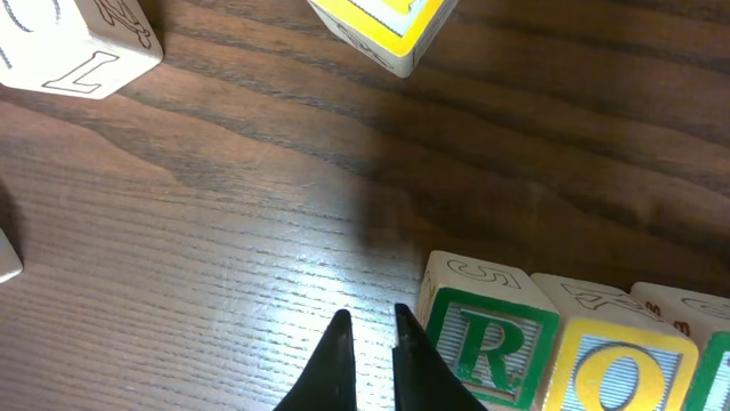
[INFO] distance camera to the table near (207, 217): 126 mm
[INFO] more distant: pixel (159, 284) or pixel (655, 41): pixel (159, 284)
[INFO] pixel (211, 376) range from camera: 136 mm
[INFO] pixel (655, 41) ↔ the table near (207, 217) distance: 145 mm
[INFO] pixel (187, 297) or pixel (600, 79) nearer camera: pixel (600, 79)
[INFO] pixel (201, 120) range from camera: 121 mm
